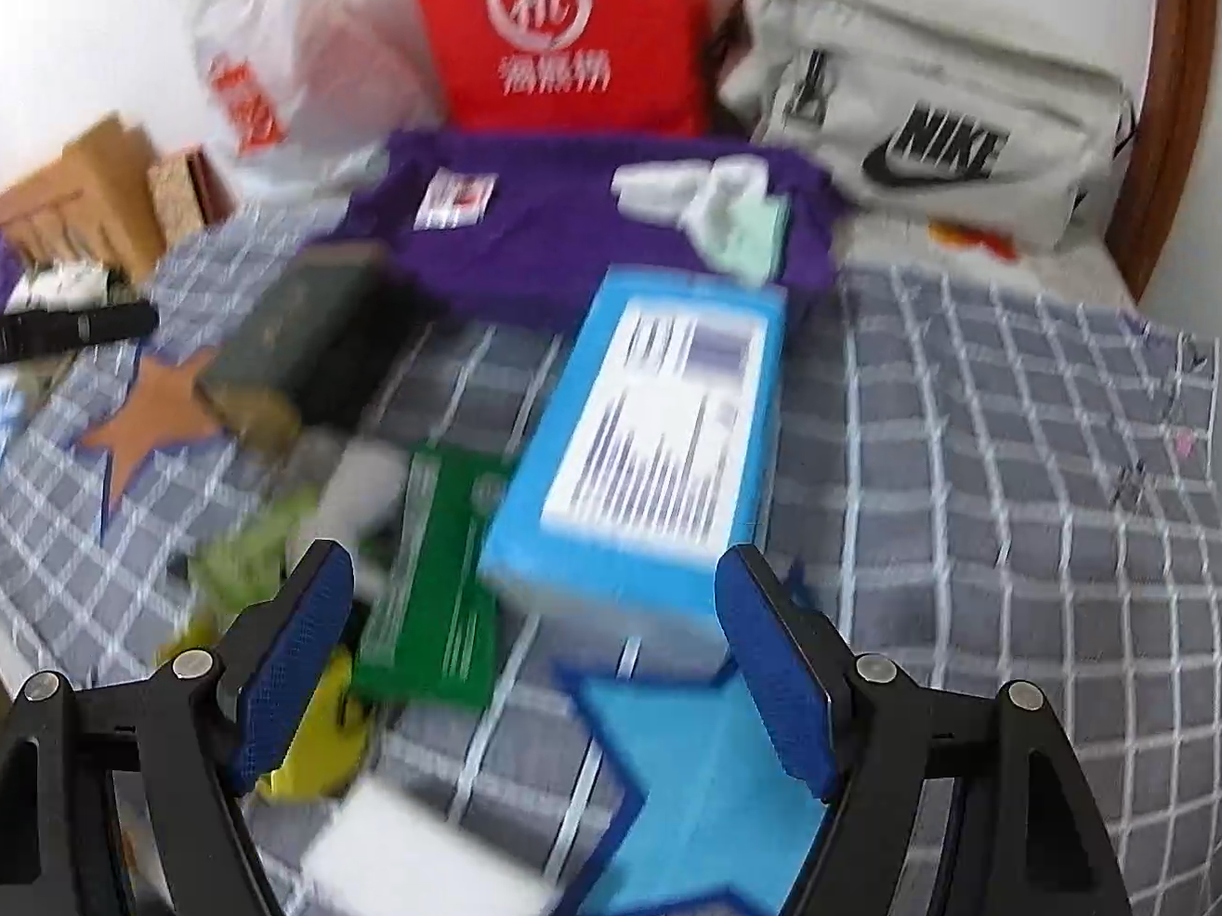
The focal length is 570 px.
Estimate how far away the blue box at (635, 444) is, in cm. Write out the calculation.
True size ≈ 8.7 cm
Endpoints: (541, 420), (766, 478)
Apparent size = √((766 − 541)² + (478 − 420)²) = 232 px
Depth = focal length × true size ÷ apparent size = 570 × 8.7 ÷ 232 = 21.4 cm
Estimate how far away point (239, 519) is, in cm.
28.3
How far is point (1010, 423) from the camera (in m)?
0.232
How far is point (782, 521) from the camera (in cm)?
23.2
